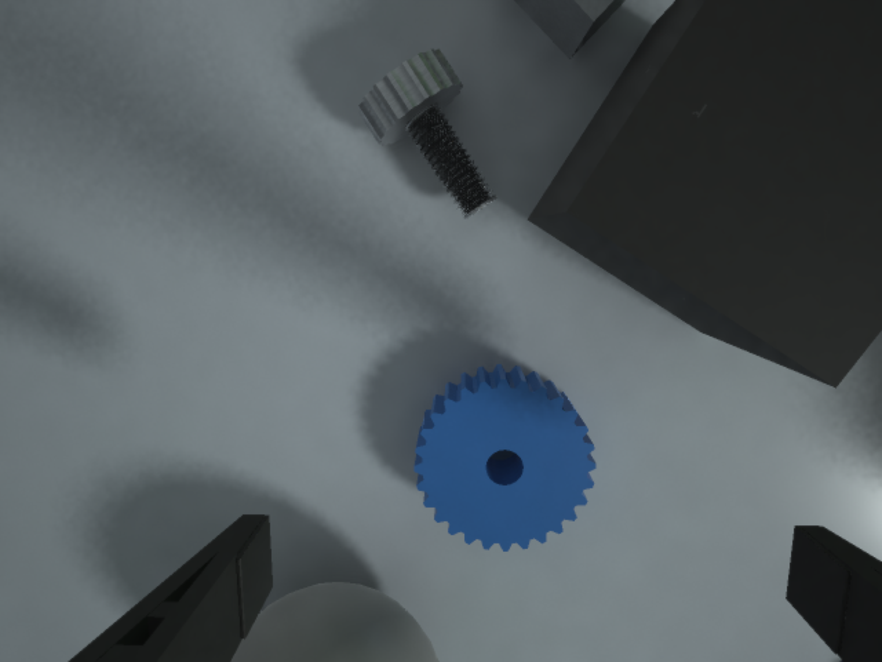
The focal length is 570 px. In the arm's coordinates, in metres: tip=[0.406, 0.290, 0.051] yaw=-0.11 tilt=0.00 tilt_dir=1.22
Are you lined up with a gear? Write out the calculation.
Gear: pixel (511, 482)
Going straight down, the gripper lands at: (504, 447)
Offset right in the image ≈ 0.001 m
Offset up in the image ≈ -0.004 m
Image right, in the arm's axes = (cos(yaw), sin(yaw)) = (cos(-0.11), sin(-0.11)) = (0.994, -0.110)
Image up, in the arm's axes = (-sin(yaw), cos(yaw)) = (0.110, 0.994)
Move = offset right × image right + offset up × image up = 0.001 × (0.994, -0.110) + (-0.004) × (0.110, 0.994) = (0.001, -0.004) m
Target = tip + move = (0.406, 0.290) + (0.001, -0.004) = (0.407, 0.286) m
Distance to move = √(0.001² + (-0.004)²) = 0.004 m
Lined up (within 0.02 m)? 0.004 < 0.02, so yes
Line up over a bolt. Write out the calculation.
Bolt: pixel (419, 115)
Going straight down, the gripper lands at: (504, 447)
Offset right in the image ≈ -0.023 m
Offset up in the image ≈ 0.086 m
Image right, in the arm's axes = (cos(yaw), sin(yaw)) = (cos(-0.11), sin(-0.11)) = (0.994, -0.110)
Image up, in the arm's axes = (-sin(yaw), cos(yaw)) = (0.110, 0.994)
Move = offset right × image right + offset up × image up = -0.023 × (0.994, -0.110) + 0.086 × (0.110, 0.994) = (-0.013, 0.088) m
Target = tip + move = (0.406, 0.290) + (-0.013, 0.088) = (0.393, 0.378) m
Distance to move = √((-0.013)² + 0.088²) = 0.089 m
Lined up already (within 0.02 m)? 0.089 ≥ 0.02, so no
